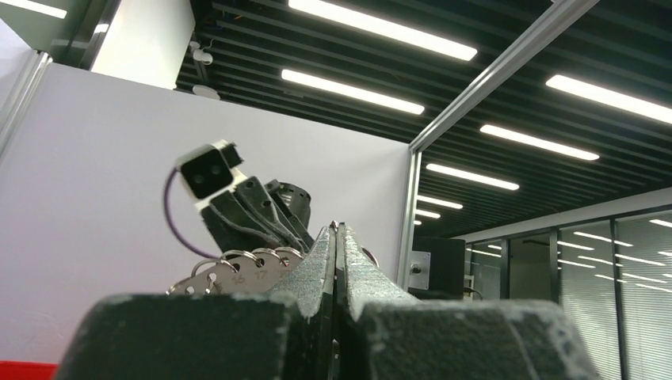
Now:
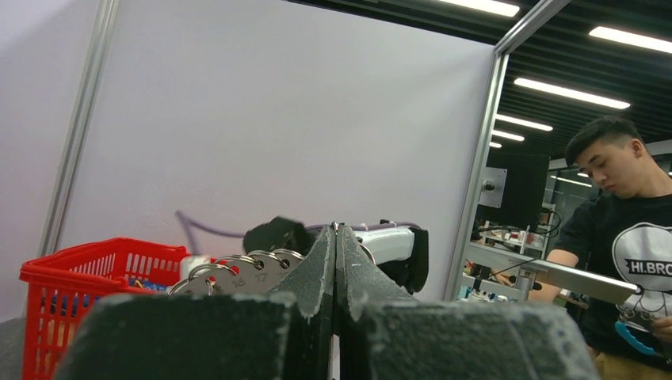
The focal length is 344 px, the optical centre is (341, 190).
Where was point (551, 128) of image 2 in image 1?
[462, 206]
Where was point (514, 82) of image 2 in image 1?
[427, 167]
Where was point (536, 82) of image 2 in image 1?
[445, 167]
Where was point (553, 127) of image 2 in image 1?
[463, 205]
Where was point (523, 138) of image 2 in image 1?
[439, 216]
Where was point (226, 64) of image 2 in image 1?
[154, 156]
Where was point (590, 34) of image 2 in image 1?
[481, 130]
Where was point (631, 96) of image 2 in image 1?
[519, 180]
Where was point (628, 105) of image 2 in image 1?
[518, 187]
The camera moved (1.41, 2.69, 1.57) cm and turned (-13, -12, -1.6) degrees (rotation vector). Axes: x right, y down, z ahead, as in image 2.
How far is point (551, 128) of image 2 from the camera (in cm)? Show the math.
Same point in image 1: (462, 206)
Lens distortion: small
With the camera's turn undone = (462, 206) rotated by (13, 12, 1.6) degrees = (554, 129)
Shift in x = 554 - 551 = 3 px, too small to triangulate
Depth ≈ 415.7 cm
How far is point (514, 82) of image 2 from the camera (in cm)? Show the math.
Same point in image 1: (427, 167)
Lens distortion: small
With the camera's turn undone = (427, 167) rotated by (13, 12, 1.6) degrees = (517, 84)
Shift in x = 517 - 514 = 3 px, too small to triangulate
Depth ≈ 339.0 cm
